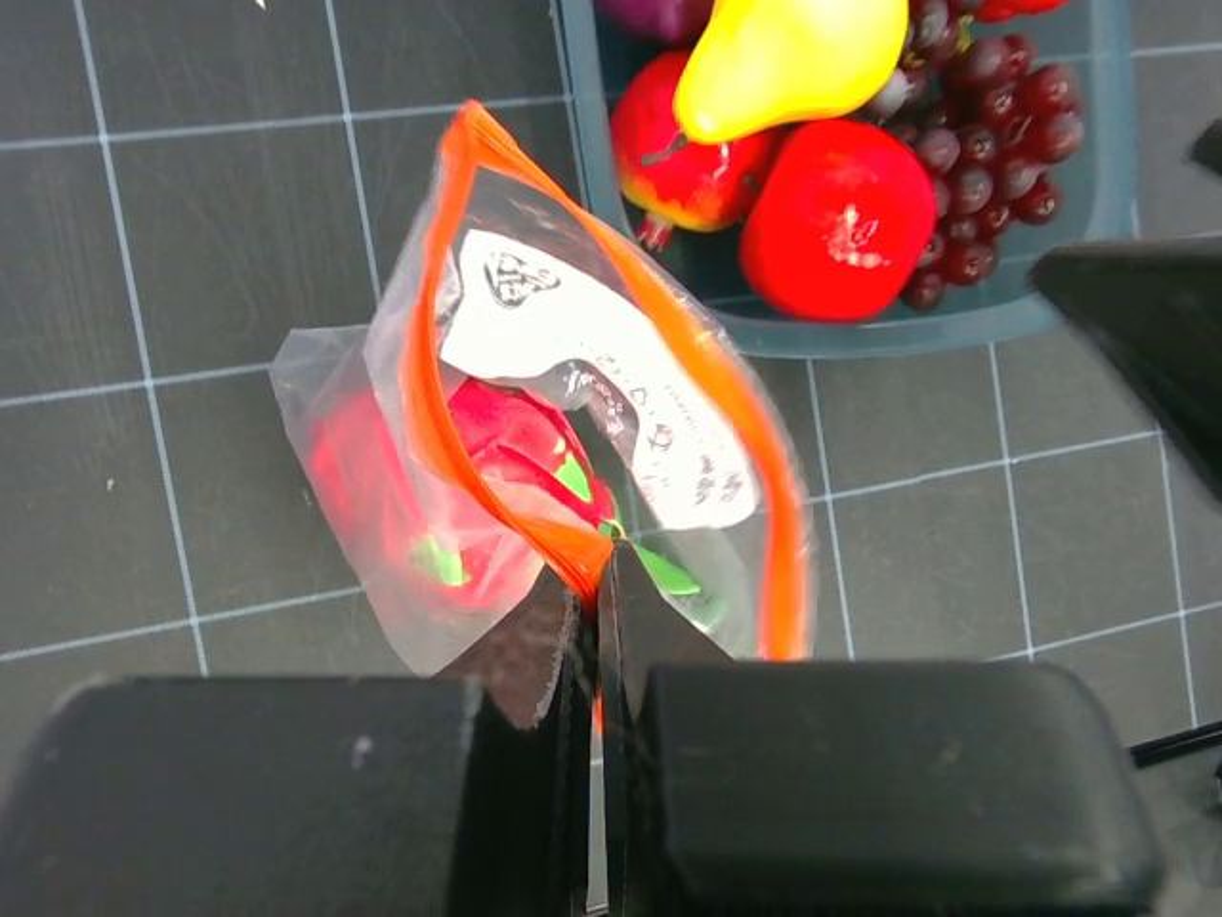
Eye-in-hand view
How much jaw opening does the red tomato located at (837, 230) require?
~67 mm
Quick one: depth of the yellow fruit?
~259 mm
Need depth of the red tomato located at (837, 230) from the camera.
~279 mm
